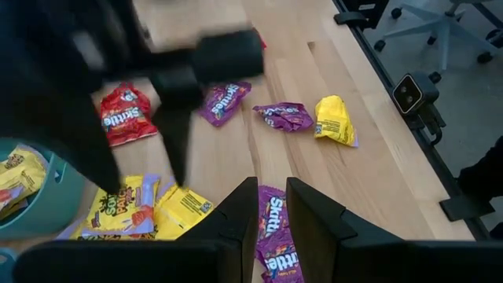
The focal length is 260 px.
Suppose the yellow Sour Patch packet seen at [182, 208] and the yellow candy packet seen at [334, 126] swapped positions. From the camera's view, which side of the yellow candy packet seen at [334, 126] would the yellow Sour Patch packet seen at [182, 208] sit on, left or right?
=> right
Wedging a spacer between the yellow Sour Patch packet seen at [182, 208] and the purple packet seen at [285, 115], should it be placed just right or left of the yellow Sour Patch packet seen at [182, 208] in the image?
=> right
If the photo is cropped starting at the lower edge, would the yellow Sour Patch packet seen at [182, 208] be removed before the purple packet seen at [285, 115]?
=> yes
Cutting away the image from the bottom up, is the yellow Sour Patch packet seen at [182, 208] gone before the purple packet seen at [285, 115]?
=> yes
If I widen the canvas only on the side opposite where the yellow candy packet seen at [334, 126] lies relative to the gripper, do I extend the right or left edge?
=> left
